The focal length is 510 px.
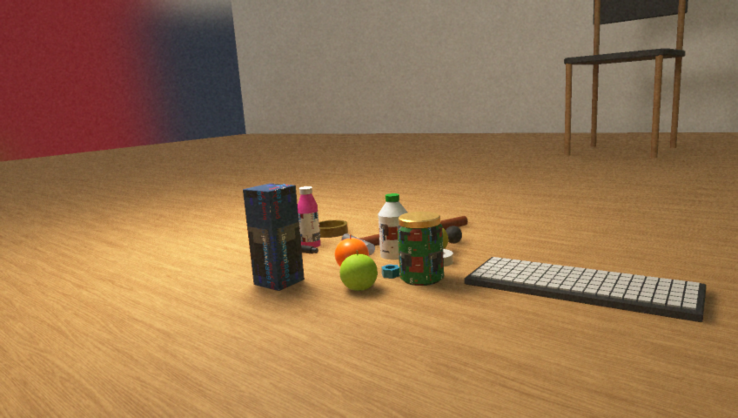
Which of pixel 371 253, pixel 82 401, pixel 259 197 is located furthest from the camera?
pixel 371 253

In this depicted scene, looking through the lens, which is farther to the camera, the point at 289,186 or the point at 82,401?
the point at 289,186

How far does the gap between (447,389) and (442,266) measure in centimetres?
35.6

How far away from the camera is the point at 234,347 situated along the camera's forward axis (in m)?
0.733

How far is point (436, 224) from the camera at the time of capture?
2.983 feet

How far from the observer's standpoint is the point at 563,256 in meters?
1.034

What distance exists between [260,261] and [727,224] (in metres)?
1.056

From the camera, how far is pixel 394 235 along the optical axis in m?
1.070

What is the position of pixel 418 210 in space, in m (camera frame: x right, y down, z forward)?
(0.146, 0.004, 1.528)

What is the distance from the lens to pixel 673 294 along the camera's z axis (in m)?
0.776

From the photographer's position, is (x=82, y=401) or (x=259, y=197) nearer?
(x=82, y=401)

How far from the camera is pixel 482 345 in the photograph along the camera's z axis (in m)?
0.695

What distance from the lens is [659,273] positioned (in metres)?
0.913

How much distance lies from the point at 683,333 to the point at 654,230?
1.792 ft

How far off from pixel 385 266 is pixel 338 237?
31.9 centimetres

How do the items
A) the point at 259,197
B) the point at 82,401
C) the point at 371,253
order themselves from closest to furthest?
1. the point at 82,401
2. the point at 259,197
3. the point at 371,253

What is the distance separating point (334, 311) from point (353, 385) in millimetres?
227

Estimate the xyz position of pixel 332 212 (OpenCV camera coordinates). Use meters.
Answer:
(-0.113, 0.012, 1.568)

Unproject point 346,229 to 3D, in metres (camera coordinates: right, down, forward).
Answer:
(-0.057, 0.052, 1.315)

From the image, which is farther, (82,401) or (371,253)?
(371,253)

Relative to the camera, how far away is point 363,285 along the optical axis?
89.6 centimetres

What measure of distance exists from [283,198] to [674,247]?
79.0 centimetres

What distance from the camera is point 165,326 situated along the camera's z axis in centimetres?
82.2
